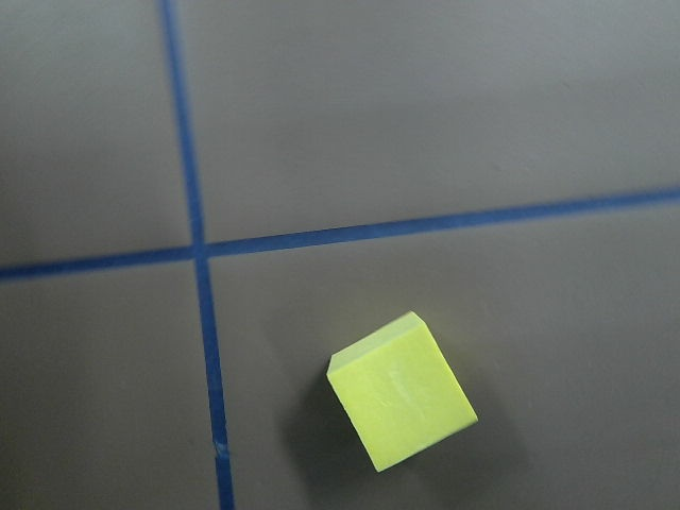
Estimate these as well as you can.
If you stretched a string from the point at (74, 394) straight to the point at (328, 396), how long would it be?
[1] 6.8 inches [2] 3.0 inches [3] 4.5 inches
1

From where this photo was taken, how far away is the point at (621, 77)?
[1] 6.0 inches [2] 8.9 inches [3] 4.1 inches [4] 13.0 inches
4

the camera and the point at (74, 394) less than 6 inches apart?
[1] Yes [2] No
2

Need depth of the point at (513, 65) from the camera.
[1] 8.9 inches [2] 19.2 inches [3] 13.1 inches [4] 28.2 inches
3

